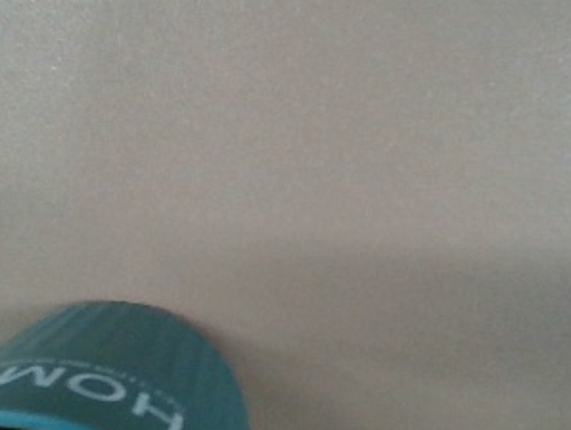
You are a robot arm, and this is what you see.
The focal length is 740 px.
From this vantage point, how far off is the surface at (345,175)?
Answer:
Seen from the camera, the surface at (345,175) lies at a depth of 7.8in.
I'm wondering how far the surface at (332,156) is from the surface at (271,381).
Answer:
The distance from the surface at (271,381) to the surface at (332,156) is 2.5in.
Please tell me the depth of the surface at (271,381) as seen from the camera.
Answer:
Relative to the camera, the surface at (271,381) sits at a depth of 8.0in.
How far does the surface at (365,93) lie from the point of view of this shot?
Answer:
Looking through the camera, the surface at (365,93) is about 7.7in away.
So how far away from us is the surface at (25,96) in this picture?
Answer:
The surface at (25,96) has a depth from the camera of 7.6in.
